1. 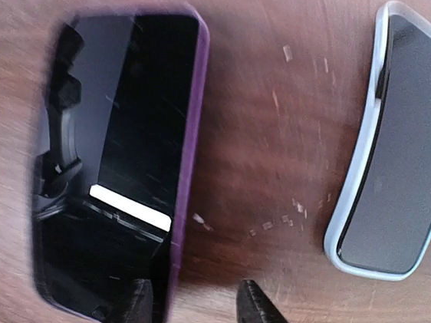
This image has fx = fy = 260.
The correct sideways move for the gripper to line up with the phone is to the left.
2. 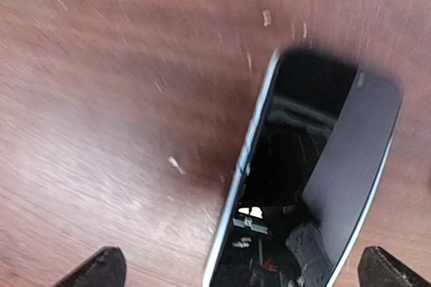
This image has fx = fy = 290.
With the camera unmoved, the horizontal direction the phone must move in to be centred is left.
